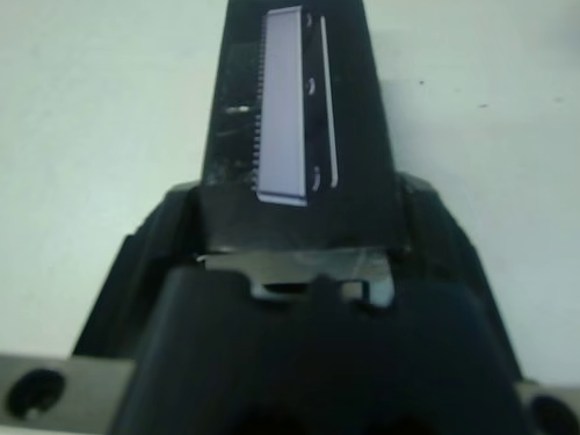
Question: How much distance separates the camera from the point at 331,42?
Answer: 12.1 centimetres

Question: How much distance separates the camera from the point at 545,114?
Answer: 16.8 centimetres

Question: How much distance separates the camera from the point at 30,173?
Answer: 18.3 centimetres

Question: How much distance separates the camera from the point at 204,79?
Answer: 19.5 centimetres

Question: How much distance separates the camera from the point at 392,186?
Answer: 9.2 centimetres

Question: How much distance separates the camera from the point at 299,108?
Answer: 10.8 centimetres

